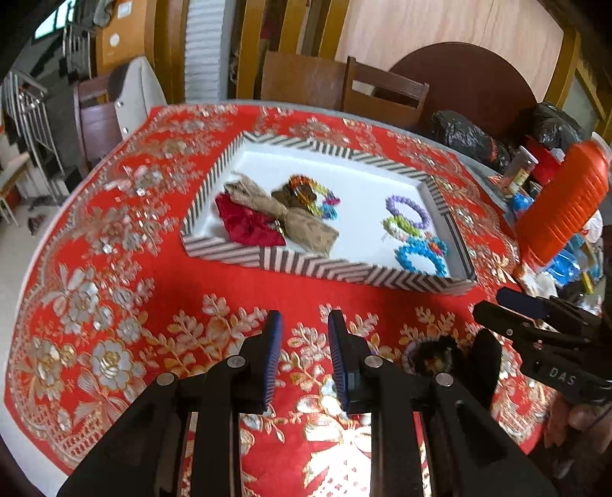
The point at x=287, y=83 sits 81.8 cm from the camera.
The estimated distance from the point at x=405, y=294 to the point at x=351, y=354 is 18.2 cm.
The camera sees the point at x=351, y=354 at a depth of 8.5 cm.
Between the point at x=199, y=123 and the point at x=359, y=259, the lens is nearest to the point at x=359, y=259.
The depth of the point at x=207, y=312 is 19.3 cm.
The picture puts the point at x=405, y=294 at a depth of 24.2 cm.
In this image, the depth of the point at x=284, y=273 is roughly 23.2 cm.
